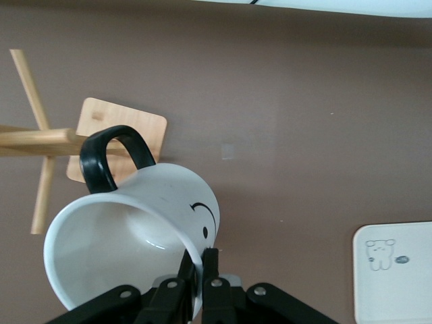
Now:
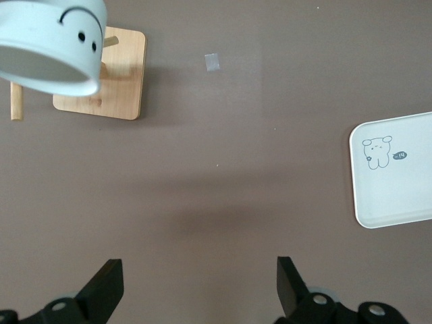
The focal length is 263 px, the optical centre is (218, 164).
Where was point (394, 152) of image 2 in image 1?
[396, 256]
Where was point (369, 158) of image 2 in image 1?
[371, 259]
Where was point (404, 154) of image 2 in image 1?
[406, 259]
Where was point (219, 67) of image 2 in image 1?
[233, 157]
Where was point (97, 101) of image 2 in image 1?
hidden
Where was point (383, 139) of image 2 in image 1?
[386, 242]
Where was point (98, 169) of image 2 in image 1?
hidden
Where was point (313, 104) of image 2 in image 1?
[321, 201]
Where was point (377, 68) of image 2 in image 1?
[383, 174]
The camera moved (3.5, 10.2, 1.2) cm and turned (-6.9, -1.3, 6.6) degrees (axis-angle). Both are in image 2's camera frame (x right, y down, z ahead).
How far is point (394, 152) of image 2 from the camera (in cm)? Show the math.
Match in image 1: (396, 256)
Lens distortion: small
With the camera's turn undone = (396, 256) rotated by (6.9, 1.3, -6.6) degrees = (407, 202)
Parallax in y = 202 − 152 = 50 px
Pixels from centre = 202 − 164 = 38 px
Depth = (focal length × move down − pixels from centre × move ahead) / parallax = (263 × 10.2 − 38 × 1.2) / 50 = (2682.6 − 45.6) / 50 = 2637 / 50 = 52.7 cm
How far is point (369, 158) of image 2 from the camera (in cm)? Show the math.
Match in image 1: (371, 259)
Lens distortion: small
With the camera's turn undone = (371, 259) rotated by (6.9, 1.3, -6.6) degrees = (382, 208)
Parallax in y = 208 − 158 = 50 px
Pixels from centre = 208 − 164 = 44 px
Depth = (focal length × move down − pixels from centre × move ahead) / parallax = (263 × 10.2 − 44 × 1.2) / 50 = (2682.6 − 52.8) / 50 = 2629.8 / 50 = 52.6 cm
